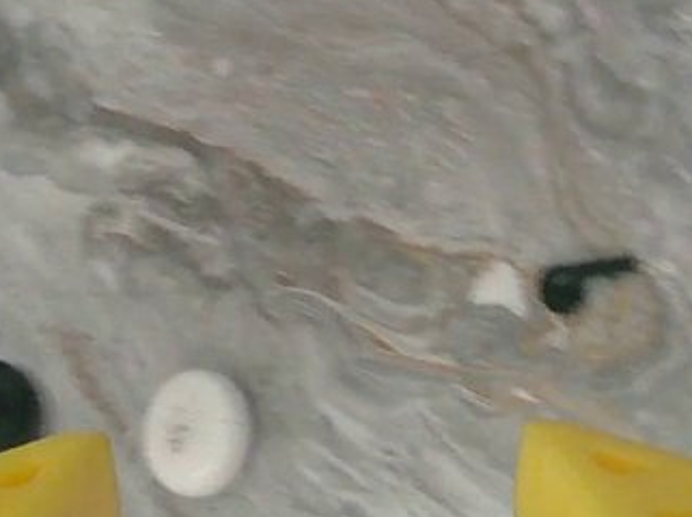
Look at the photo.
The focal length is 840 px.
### On which side, left or right, of the fingers is the dark earbud?
right

### Does the TCP fall short of the dark earbud after 0.081 metres along its heading? Yes or no?
yes

